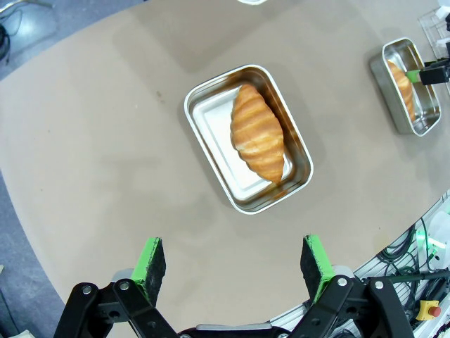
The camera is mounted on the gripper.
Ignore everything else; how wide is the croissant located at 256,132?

70 millimeters

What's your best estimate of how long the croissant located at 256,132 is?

123 millimeters

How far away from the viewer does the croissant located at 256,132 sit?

339 millimeters

